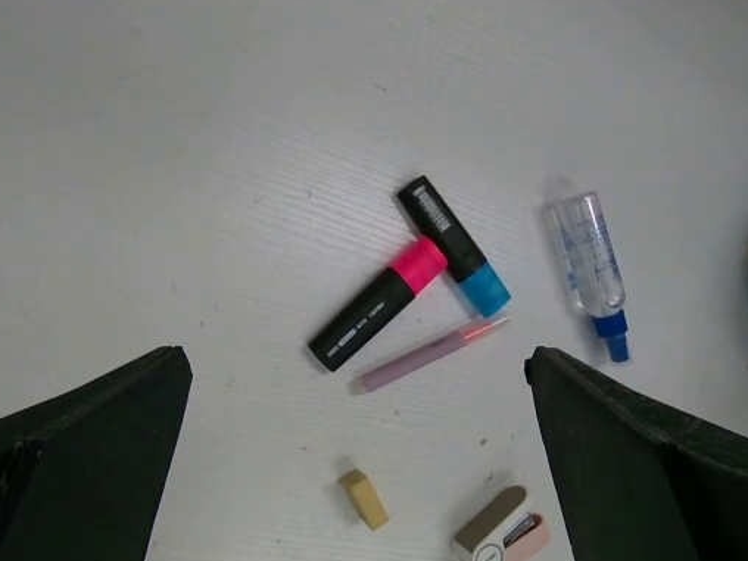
How far the fingers are from the thin pink pen seen at 433,351, in cm? Return JSON.
Answer: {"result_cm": 24.2}
lateral offset of the block seen at 355,483 from the gripper fingers, in cm? Return JSON. Count right as positive.
Answer: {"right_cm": -1.0}
How far forward must the end effector still travel before its fingertips draw even with the block seen at 355,483, in cm? Return JSON.
Answer: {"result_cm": 5.1}
